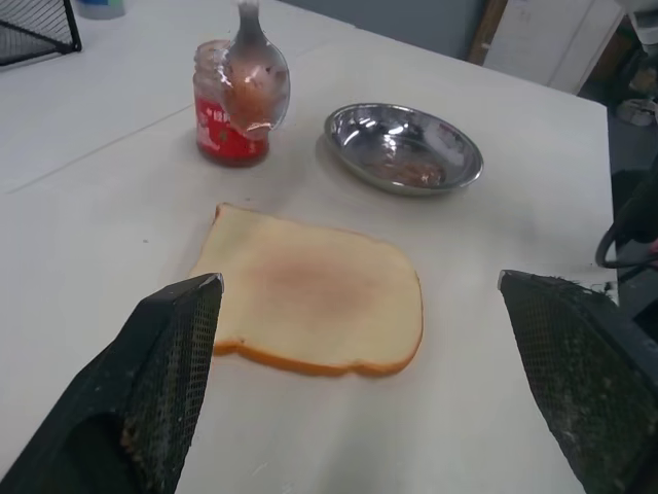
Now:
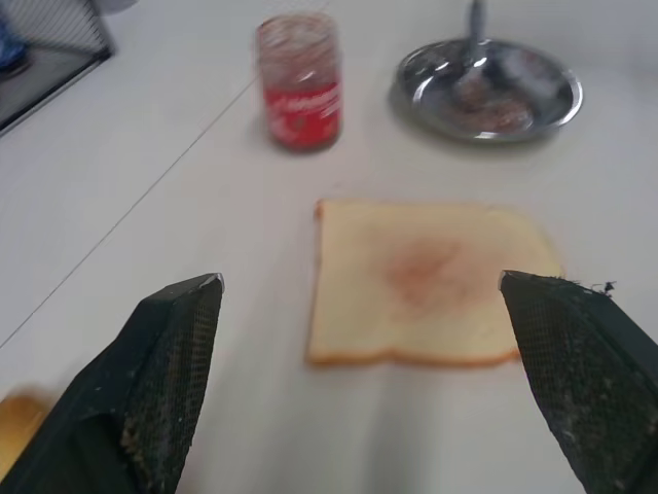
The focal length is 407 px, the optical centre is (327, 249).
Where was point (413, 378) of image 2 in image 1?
[259, 373]
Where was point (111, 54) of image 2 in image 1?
[75, 49]
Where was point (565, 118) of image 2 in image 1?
[466, 182]
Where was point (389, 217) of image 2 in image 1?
[281, 231]
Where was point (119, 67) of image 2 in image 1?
[79, 62]
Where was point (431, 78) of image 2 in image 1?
[357, 132]
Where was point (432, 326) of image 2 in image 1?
[289, 328]
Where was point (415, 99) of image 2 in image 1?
[341, 146]
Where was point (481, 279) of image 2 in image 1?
[349, 296]
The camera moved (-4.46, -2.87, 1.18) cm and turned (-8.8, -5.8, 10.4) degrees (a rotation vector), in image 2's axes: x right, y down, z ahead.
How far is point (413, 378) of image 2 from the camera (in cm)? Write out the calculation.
Same point in image 1: (259, 373)
Lens distortion: small
Without the rotation = (259, 373) rotated by (8.8, 5.8, -10.4) degrees = (319, 313)
Disparity in x = 319 - 413 = -94 px
Pixels from centre = 319 - 327 = -8 px
Depth = (focal length × move right - pixels from centre × move ahead) / disparity = (407 × (-4.46) - (-8) × 1.18) / (-94) = (-1815.22 - (-9.44)) / (-94) = -1805.78 / (-94) = 19.2 cm
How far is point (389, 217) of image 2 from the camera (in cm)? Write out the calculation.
Same point in image 1: (281, 231)
Lens distortion: small
Without the rotation = (281, 231) rotated by (8.8, 5.8, -10.4) degrees = (314, 173)
Disparity in x = 314 - 389 = -75 px
Pixels from centre = 314 - 327 = -13 px
Depth = (focal length × move right - pixels from centre × move ahead) / disparity = (407 × (-4.46) - (-13) × 1.18) / (-75) = (-1815.22 - (-15.34)) / (-75) = -1799.88 / (-75) = 24.0 cm
